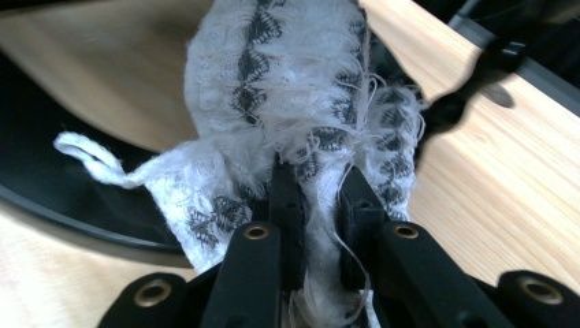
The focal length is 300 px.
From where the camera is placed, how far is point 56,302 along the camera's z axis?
8.9cm

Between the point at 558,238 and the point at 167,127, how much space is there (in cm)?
24.0

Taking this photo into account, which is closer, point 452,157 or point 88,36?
point 88,36

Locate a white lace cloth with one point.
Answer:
[301, 88]

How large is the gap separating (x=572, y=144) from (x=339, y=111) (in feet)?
1.007

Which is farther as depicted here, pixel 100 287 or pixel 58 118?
pixel 58 118

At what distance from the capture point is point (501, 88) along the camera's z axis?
30.1cm

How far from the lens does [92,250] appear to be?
10.0 centimetres

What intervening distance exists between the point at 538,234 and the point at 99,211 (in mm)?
232

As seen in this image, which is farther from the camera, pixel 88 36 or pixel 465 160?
pixel 465 160

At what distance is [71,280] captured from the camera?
0.093 meters

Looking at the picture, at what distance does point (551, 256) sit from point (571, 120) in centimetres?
21.8

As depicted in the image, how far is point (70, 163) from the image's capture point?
9.4 cm

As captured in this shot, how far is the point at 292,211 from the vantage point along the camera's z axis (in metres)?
0.077

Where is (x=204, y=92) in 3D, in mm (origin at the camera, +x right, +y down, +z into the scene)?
(-31, -26, 108)

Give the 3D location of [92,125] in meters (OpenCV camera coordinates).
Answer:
(-0.085, -0.017, 0.128)

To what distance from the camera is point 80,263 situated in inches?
3.80

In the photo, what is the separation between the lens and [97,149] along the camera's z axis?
0.325 feet
